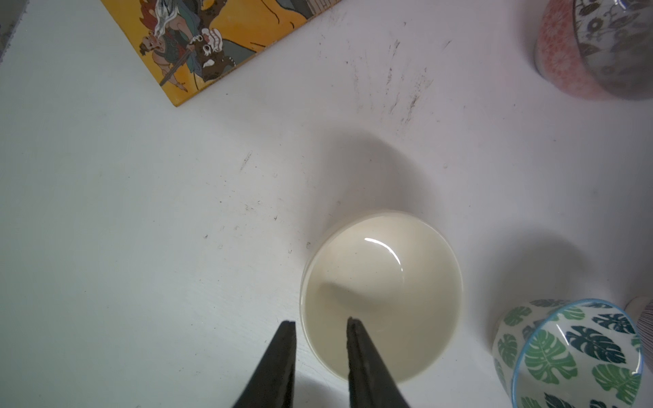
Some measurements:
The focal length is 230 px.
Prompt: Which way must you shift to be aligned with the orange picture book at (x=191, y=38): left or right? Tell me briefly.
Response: Hmm, left.

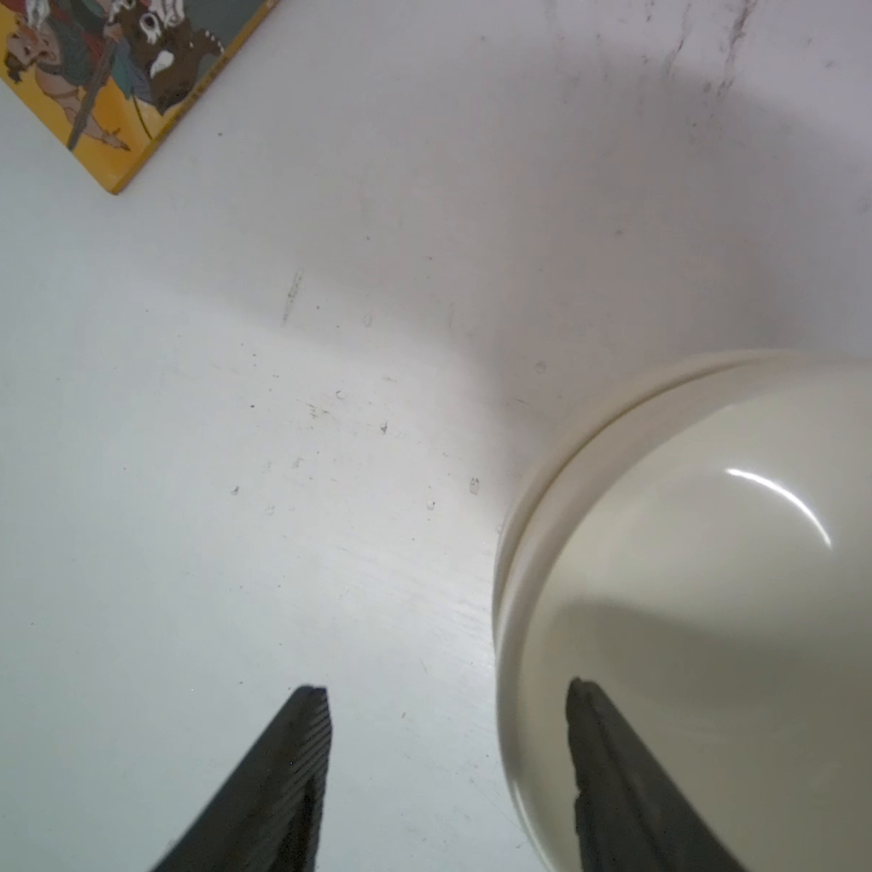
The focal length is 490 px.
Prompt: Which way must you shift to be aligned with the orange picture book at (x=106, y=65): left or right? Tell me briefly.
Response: Hmm, left.

